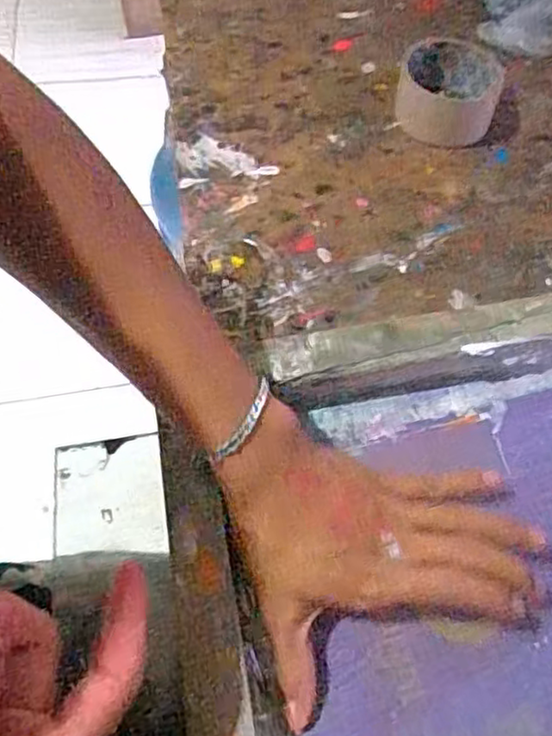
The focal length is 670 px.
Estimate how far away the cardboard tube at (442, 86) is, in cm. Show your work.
Edge pixels: (396, 90), (503, 90)
Actual size: about 9.2 cm
Apparent size = 503 - 396 = 107 px
Depth = focal length * actual size / apparent size = 670 * 9.2 / 107 = 57.6 cm
